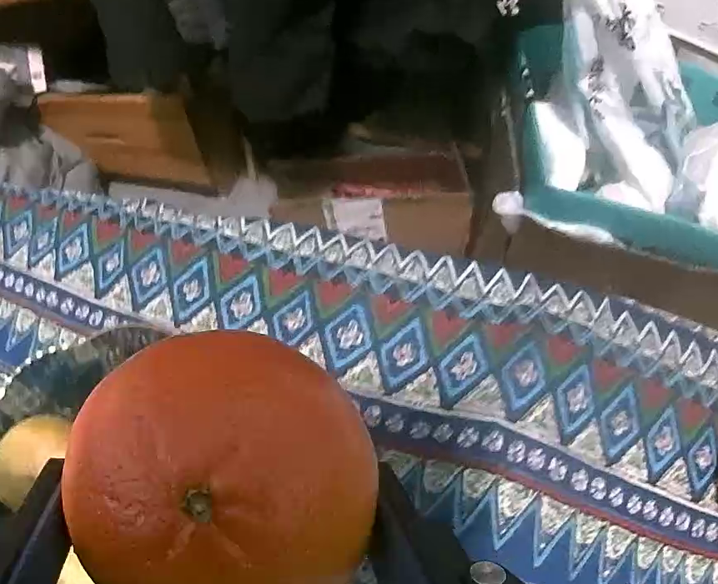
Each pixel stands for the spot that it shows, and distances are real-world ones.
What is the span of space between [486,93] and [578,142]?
0.12 m

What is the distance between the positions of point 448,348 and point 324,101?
331 mm

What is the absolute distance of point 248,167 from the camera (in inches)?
35.13

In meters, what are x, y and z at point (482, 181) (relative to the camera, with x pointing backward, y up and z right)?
(-0.641, 0.141, 0.163)

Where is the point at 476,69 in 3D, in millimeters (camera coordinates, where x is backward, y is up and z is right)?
(-507, 234, 137)

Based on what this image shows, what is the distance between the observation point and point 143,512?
0.07 m

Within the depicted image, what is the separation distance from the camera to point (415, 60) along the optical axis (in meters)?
0.52

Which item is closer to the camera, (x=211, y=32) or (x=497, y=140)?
(x=211, y=32)

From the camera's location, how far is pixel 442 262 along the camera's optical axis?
0.31 meters

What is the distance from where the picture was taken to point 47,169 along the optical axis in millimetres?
758

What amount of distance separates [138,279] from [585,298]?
0.29m

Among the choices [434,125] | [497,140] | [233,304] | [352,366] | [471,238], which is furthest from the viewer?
[434,125]

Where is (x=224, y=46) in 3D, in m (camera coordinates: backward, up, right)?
(-0.482, 0.259, -0.124)

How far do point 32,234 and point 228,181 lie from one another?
20.86 inches

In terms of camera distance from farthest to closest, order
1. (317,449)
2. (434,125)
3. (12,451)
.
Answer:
1. (434,125)
2. (12,451)
3. (317,449)

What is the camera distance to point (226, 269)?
1.074ft

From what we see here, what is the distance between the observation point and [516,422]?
0.26 metres

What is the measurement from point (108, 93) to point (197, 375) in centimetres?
82.3

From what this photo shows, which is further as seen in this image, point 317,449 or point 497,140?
point 497,140

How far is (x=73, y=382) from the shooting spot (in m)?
0.27

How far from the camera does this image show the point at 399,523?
9.1cm

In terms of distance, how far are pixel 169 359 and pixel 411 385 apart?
210mm

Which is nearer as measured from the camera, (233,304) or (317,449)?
(317,449)
